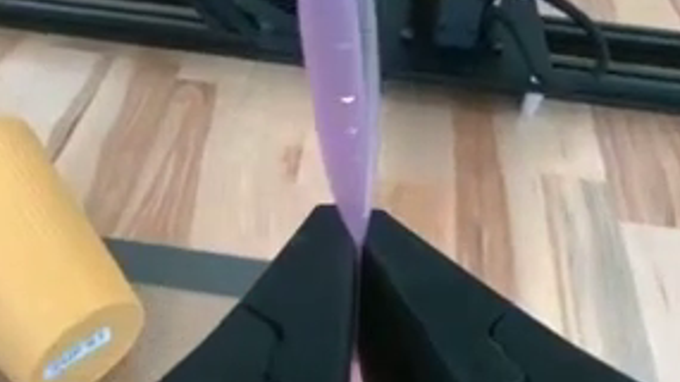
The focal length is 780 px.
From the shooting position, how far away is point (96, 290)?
1.013 ft

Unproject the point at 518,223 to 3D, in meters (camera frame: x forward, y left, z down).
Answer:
(0.423, -0.093, 0.016)

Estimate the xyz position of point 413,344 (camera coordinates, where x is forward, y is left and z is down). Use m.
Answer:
(0.075, -0.007, 0.014)

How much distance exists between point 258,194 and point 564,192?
169 millimetres

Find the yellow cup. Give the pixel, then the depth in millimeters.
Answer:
[3, 254], 298 millimeters

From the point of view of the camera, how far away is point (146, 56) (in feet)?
1.654

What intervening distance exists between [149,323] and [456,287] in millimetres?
294

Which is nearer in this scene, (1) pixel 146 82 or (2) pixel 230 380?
(2) pixel 230 380

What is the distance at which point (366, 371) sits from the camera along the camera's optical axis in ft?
0.309

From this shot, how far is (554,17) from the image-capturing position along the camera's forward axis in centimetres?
54.6

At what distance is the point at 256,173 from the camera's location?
43.3cm

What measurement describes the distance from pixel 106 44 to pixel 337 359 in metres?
0.484

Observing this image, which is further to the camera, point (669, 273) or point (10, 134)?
point (669, 273)

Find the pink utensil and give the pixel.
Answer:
[325,32]

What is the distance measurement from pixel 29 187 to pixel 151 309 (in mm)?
82

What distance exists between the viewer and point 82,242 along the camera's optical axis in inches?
12.57

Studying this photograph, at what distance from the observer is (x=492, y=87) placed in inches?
19.27

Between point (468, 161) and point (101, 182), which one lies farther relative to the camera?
point (468, 161)

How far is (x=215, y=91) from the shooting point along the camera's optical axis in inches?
19.00
